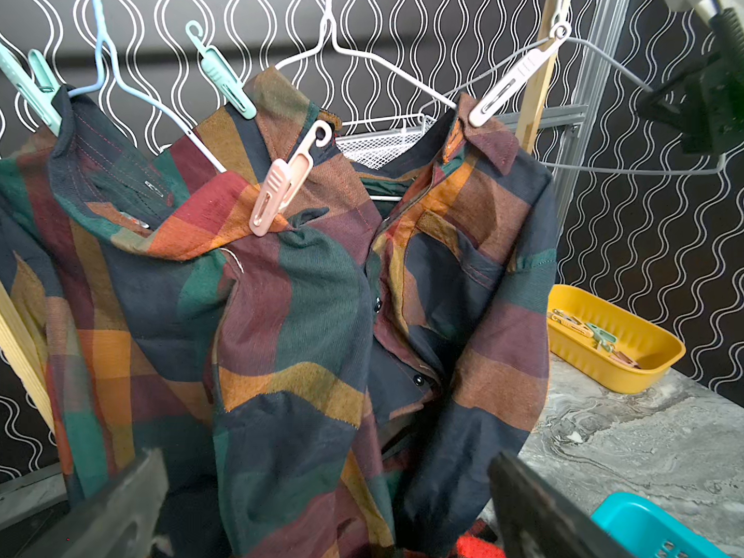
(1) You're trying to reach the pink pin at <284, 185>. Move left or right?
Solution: left
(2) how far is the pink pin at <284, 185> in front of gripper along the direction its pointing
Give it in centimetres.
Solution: 14 centimetres
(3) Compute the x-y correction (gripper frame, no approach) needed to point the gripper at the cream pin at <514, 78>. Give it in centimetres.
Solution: 13 centimetres right / 9 centimetres up
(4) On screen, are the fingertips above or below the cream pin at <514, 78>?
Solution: below
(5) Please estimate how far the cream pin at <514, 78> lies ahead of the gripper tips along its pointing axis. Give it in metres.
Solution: 0.21 metres
